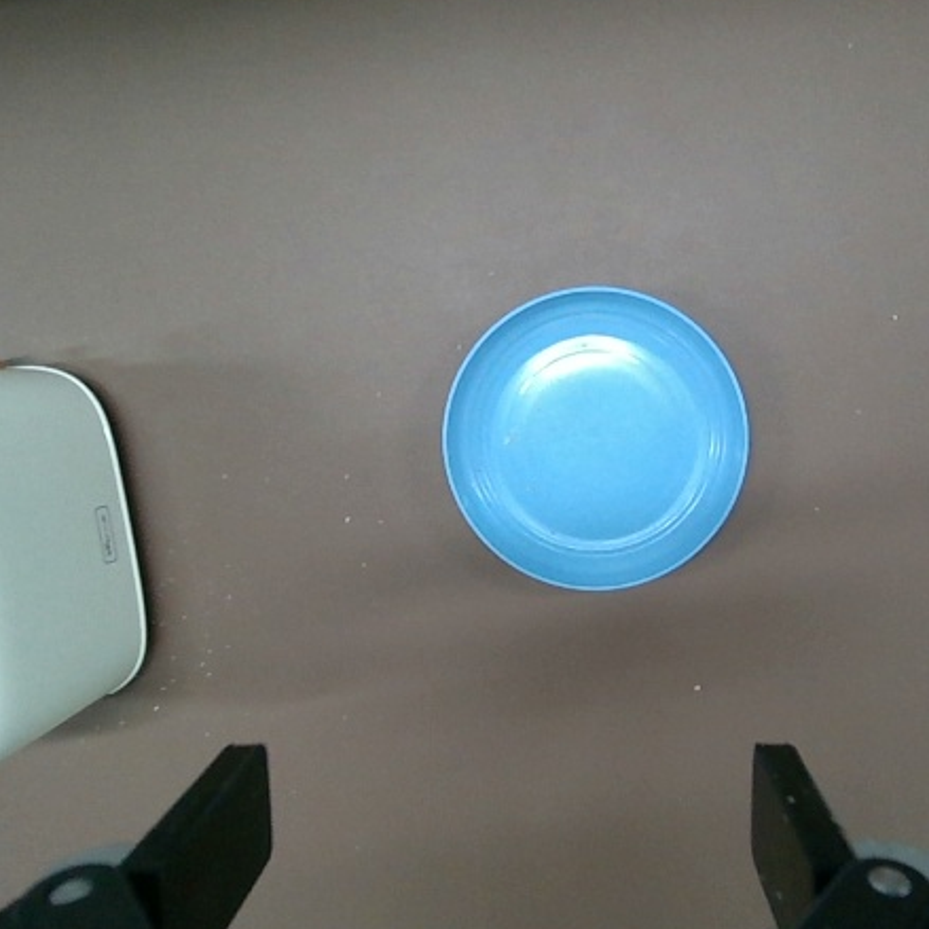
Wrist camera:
To close up the packing gap between the gripper and the white toaster, which direction should the white toaster be pushed, as seen from the camera, left or right?
right
Should the camera pan right to bring the white toaster to the centre of the shot?
no
